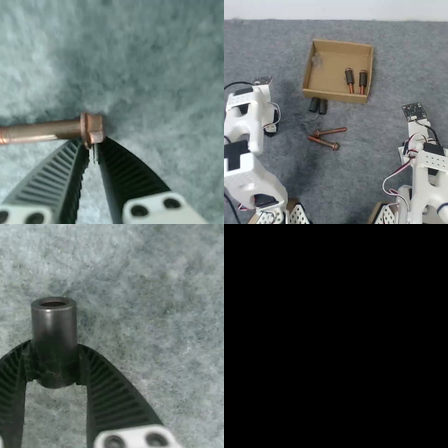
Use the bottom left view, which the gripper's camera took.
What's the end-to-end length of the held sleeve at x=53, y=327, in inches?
1.5 in
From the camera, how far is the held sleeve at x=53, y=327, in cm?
10.4 cm
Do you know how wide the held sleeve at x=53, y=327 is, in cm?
1.9 cm
